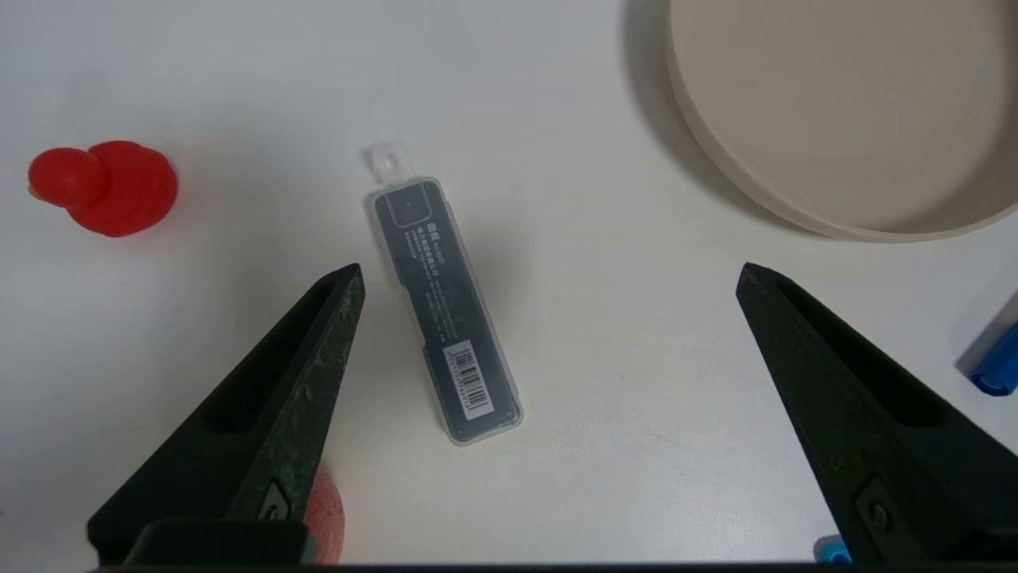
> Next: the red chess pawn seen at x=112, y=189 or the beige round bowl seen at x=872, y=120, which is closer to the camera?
The red chess pawn
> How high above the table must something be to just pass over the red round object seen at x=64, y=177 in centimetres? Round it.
Roughly 5 cm
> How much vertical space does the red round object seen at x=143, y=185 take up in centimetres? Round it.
Roughly 3 cm
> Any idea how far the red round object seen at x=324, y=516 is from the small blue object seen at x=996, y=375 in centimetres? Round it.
Roughly 32 cm
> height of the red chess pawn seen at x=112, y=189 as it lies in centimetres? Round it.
Roughly 5 cm
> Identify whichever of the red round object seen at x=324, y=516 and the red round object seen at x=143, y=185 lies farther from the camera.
The red round object seen at x=143, y=185
